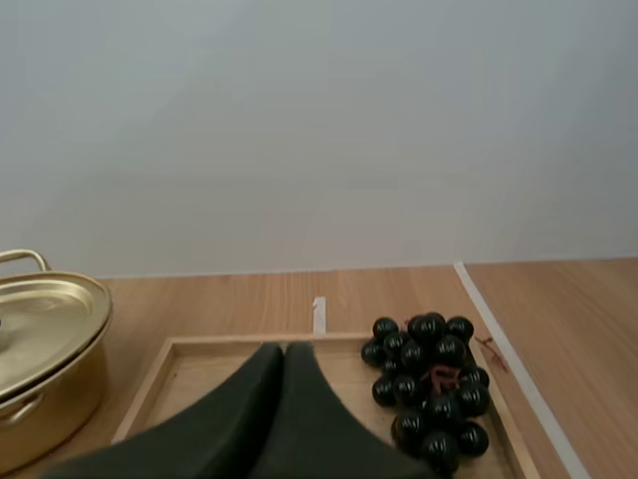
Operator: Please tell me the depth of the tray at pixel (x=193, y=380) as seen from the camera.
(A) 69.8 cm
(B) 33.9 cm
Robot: B
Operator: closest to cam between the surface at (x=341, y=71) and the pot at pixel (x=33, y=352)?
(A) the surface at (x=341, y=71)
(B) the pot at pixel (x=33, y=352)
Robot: B
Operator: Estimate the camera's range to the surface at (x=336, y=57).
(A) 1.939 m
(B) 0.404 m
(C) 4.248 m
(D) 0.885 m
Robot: B
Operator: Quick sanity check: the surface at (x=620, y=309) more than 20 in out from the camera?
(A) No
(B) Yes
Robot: A
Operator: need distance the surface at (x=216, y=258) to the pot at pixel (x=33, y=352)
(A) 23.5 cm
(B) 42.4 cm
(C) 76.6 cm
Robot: A
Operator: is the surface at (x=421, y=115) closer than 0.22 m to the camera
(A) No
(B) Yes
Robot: A
